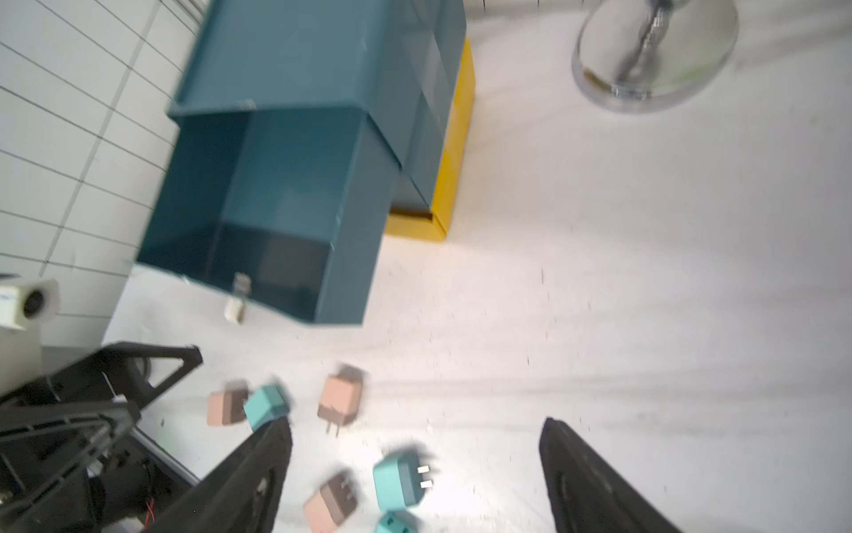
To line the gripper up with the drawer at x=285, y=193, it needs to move 118 mm left.
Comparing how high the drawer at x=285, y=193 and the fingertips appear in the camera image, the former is higher.
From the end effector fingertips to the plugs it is 285 mm.
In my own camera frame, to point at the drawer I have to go up.
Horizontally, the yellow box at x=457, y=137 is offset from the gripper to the right.
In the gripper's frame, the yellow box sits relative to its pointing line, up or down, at 57 mm up.
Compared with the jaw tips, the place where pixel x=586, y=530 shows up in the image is lower.
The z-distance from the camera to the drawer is 264 mm.
